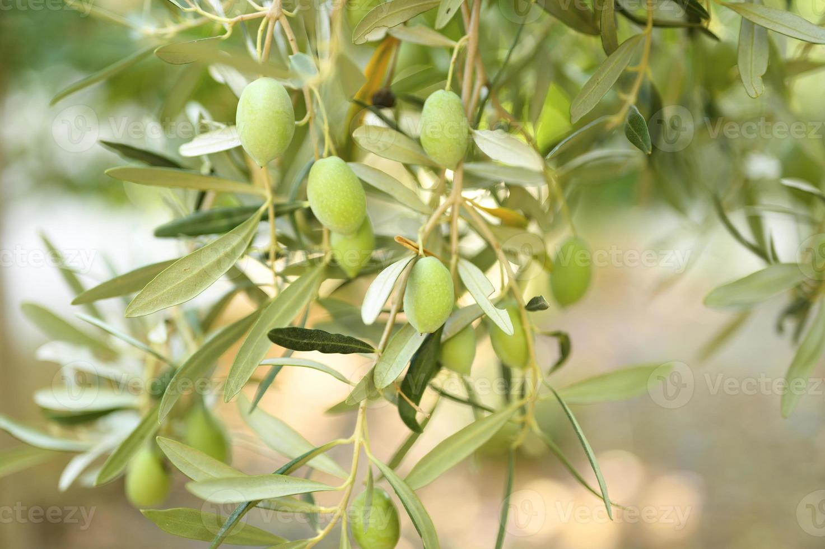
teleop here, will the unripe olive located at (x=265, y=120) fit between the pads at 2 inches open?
yes
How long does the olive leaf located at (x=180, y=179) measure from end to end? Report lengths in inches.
approx. 2.0 inches
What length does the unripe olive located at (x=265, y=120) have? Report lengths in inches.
approx. 0.9 inches
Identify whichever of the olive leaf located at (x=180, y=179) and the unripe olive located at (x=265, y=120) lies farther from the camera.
the olive leaf
